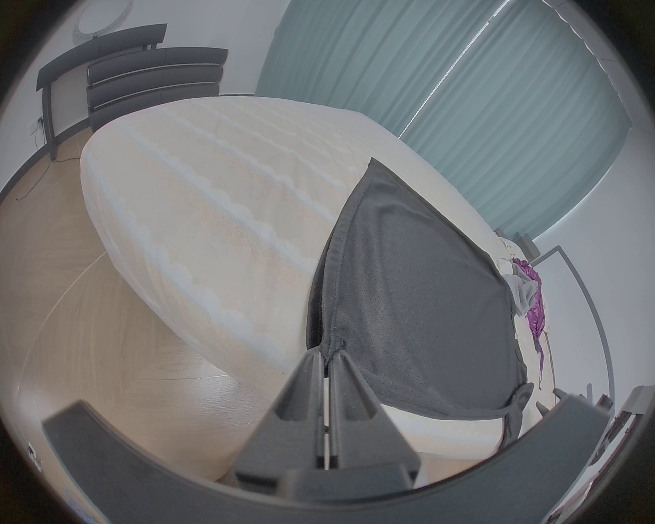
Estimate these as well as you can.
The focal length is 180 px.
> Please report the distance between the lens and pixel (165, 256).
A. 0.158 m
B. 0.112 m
B.
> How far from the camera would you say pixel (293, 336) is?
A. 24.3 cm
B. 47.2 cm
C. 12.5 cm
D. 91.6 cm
C.
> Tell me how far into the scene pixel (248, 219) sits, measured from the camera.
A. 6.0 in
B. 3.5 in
A.
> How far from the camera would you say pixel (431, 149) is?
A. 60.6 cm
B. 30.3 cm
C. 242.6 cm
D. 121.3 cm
D.
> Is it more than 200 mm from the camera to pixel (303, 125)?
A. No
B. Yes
B.
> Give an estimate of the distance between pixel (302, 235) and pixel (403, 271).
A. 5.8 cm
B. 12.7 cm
B.
